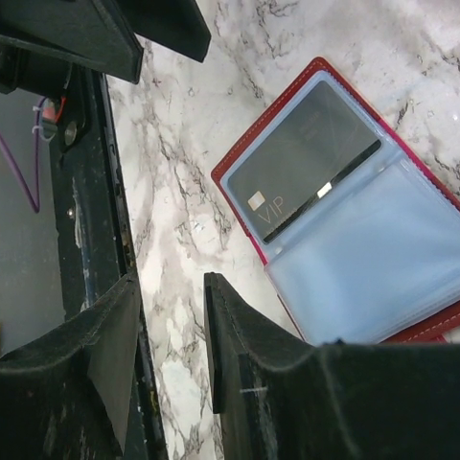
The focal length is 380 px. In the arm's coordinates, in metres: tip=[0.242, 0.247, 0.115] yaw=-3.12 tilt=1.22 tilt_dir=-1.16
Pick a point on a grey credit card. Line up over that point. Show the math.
Grey credit card: at (322, 141)
Going straight down, the gripper lands at: (294, 286)
Offset right in the image: about 0.023 m
Offset up in the image: about 0.079 m
Image right, in the arm's axes = (cos(yaw), sin(yaw)) = (cos(-3.12), sin(-3.12)) = (-1.000, -0.022)
Image up, in the arm's axes = (-sin(yaw), cos(yaw)) = (0.022, -1.000)
Move = offset right * image right + offset up * image up = 0.023 * (-1.000, -0.022) + 0.079 * (0.022, -1.000) = (-0.021, -0.080) m
New position = tip + move = (0.242, 0.247) + (-0.021, -0.080) = (0.221, 0.167) m
Length of the move = sqrt((-0.021)^2 + (-0.080)^2) = 0.083 m
Already lined up (within 0.02 m)? 0.083 >= 0.02, so no
